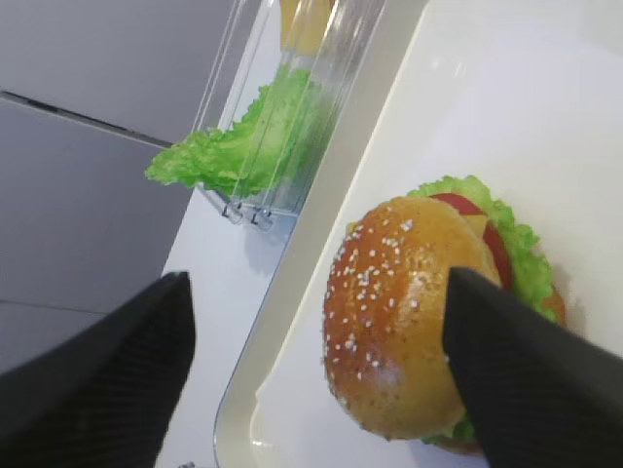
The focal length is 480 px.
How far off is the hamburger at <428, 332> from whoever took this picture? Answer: 152 mm
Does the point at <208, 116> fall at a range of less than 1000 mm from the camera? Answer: yes
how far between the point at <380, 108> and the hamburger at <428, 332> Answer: 202 mm
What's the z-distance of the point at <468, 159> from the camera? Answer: 252 mm
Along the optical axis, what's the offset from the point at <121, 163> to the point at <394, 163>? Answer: -558 mm
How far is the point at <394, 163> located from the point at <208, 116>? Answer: 198 mm
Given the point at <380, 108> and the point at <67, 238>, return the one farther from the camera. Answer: the point at <67, 238>
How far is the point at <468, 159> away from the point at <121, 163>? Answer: 743 mm
